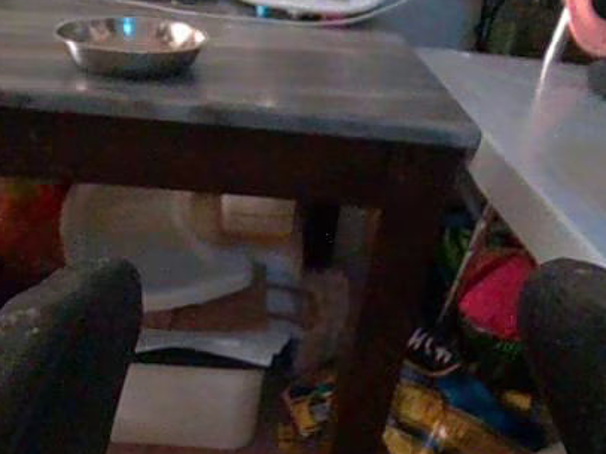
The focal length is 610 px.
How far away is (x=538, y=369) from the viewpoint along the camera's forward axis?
9.5cm

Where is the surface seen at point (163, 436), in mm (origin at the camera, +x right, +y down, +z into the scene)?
(-213, 321, 908)

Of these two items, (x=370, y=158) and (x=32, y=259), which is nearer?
(x=370, y=158)

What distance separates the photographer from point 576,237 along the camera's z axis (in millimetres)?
393

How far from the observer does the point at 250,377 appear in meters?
0.86

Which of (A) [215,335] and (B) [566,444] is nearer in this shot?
(B) [566,444]

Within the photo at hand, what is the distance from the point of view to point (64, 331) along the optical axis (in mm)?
72

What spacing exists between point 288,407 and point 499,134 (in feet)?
2.17

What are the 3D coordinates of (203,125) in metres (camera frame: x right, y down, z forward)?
(-0.075, -0.077, 0.462)

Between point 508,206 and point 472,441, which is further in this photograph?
point 472,441

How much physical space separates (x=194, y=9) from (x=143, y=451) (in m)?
0.72

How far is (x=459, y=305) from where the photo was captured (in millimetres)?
915

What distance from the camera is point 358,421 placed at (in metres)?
0.68

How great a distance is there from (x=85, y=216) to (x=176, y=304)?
276 mm

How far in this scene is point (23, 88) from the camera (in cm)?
44.0

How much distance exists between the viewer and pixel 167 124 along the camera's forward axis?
45.8 centimetres

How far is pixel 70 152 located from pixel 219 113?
0.392ft
